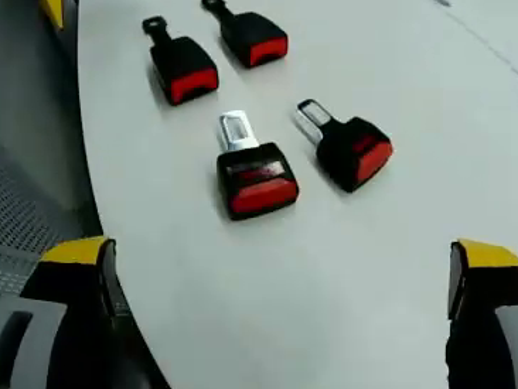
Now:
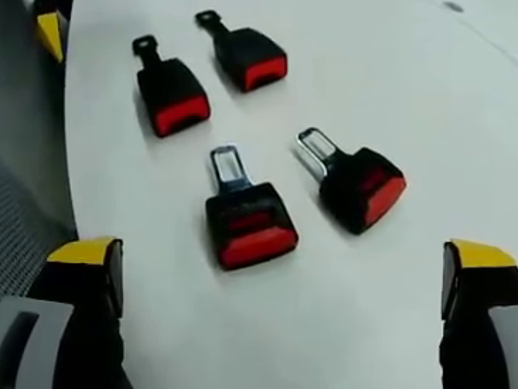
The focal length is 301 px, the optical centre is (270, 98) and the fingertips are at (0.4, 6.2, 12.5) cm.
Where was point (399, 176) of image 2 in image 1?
[387, 141]
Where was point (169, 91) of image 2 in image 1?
[180, 64]
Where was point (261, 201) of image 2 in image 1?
[266, 158]
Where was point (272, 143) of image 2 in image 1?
[274, 112]
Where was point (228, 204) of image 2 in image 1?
[237, 160]
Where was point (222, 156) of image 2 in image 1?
[231, 121]
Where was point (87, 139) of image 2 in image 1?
[101, 108]
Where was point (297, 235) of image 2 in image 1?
[298, 188]
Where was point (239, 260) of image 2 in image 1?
[247, 209]
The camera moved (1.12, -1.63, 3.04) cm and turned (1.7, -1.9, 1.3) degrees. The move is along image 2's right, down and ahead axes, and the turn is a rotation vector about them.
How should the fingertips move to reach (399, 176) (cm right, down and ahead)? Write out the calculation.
Match in image 1: (387, 141)
Lens distortion: too large to triangulate
Depth ~ 19.1 cm
Right of the camera ~ 9.0 cm
Down from the camera ~ 5.4 cm
From the fingertips = (right, down, depth) - fingertips = (9.0, 5.4, 19.1) - (0.4, 6.2, 12.5) = (8.6, -0.8, 6.6) cm
Between the fingers? no
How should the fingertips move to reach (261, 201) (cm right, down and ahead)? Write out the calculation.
Match in image 1: (266, 158)
Lens distortion: too large to triangulate
Depth ~ 17.9 cm
Right of the camera ~ -0.6 cm
Down from the camera ~ 6.4 cm
From the fingertips = (right, down, depth) - fingertips = (-0.6, 6.4, 17.9) - (0.4, 6.2, 12.5) = (-1.0, 0.2, 5.4) cm
Between the fingers? no
